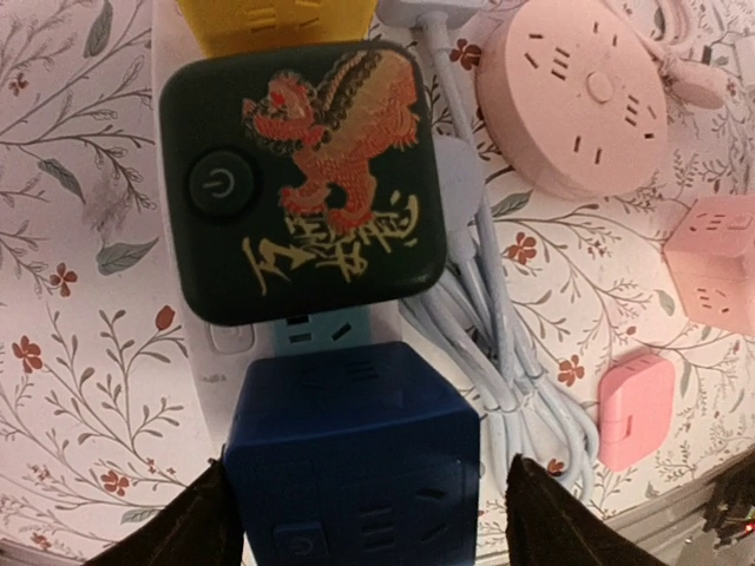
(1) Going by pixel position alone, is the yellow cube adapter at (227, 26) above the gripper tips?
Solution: Yes.
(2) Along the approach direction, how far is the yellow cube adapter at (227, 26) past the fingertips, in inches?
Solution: Looks like 2.2 inches.
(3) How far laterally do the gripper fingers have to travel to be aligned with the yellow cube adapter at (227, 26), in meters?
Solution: From here, 0.044 meters to the left.
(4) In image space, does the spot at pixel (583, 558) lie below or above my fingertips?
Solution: The spot at pixel (583, 558) appears below the fingertips in the frame.
